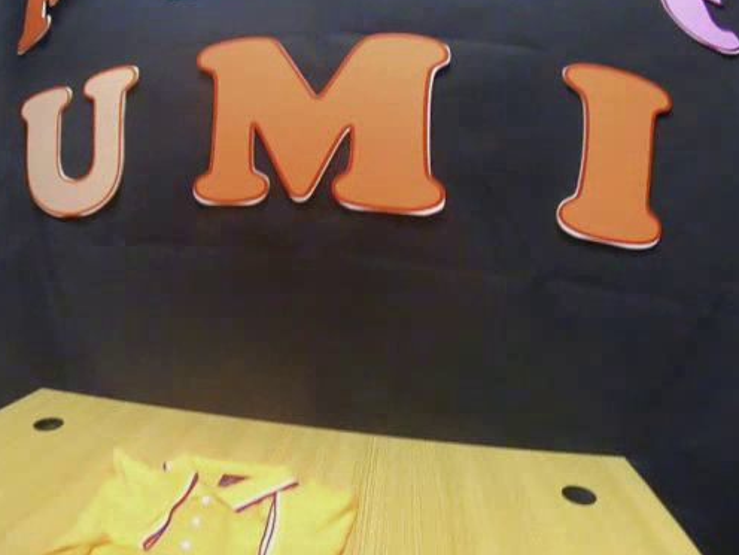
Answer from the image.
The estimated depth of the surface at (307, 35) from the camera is 0.587 m.
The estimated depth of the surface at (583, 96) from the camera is 0.560 m.
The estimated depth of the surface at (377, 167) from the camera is 0.611 m.
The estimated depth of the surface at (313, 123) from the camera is 0.608 m.
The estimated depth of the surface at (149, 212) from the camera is 0.663 m.
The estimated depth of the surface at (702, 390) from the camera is 0.602 m.
